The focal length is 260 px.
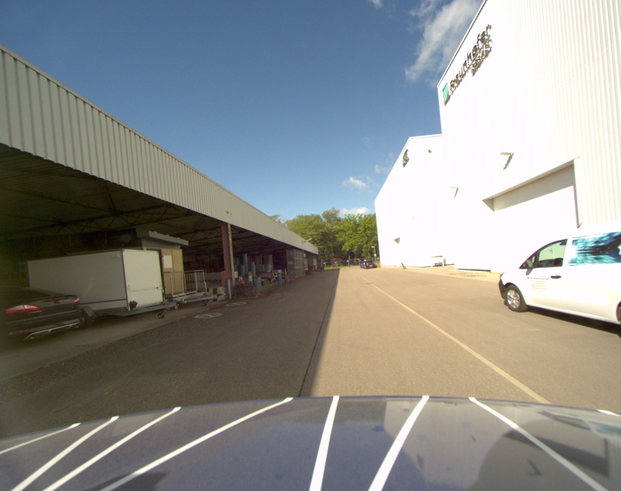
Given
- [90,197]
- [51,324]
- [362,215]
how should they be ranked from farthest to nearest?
[362,215] > [90,197] > [51,324]

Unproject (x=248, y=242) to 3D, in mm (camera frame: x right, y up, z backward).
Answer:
(-7747, 222, -35619)

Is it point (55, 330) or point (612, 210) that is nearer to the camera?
point (55, 330)

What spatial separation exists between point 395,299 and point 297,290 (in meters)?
7.97

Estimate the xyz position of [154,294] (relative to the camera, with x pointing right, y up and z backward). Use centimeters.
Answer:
(-541, -177, -986)

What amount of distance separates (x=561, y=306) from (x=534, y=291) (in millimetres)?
710

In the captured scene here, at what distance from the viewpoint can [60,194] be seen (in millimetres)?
11612

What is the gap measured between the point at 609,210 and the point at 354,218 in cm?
6968

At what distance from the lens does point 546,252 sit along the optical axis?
186 inches

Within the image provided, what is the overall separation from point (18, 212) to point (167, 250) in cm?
631

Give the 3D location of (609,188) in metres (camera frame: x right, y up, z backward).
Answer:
(9.56, 1.83, -7.65)

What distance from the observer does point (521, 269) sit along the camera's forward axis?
5.41 meters

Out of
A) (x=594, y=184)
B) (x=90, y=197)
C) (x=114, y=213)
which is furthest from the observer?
(x=114, y=213)

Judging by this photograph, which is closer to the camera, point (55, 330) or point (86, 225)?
point (55, 330)

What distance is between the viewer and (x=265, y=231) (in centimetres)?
2046

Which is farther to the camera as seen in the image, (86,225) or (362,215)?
(362,215)

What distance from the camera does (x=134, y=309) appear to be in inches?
350

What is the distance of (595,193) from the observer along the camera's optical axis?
26.6 ft

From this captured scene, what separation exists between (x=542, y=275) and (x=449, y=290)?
6.37 metres

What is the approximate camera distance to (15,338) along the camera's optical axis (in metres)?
6.20

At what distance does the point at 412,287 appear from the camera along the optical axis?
530 inches

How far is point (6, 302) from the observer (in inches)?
262

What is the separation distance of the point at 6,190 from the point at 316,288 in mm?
13901
